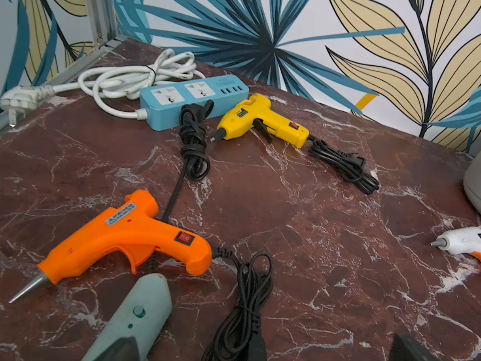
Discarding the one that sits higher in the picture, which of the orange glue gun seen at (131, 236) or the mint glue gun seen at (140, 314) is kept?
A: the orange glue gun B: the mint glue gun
B
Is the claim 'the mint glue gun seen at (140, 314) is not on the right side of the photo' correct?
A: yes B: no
A
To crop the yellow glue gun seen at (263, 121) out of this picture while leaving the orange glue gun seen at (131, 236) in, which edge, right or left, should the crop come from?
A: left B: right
B
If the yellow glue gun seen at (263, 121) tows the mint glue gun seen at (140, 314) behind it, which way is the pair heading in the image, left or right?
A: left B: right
B
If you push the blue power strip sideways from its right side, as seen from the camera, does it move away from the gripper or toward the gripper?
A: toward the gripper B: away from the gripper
B
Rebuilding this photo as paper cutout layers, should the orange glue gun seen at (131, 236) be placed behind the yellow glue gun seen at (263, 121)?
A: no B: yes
A
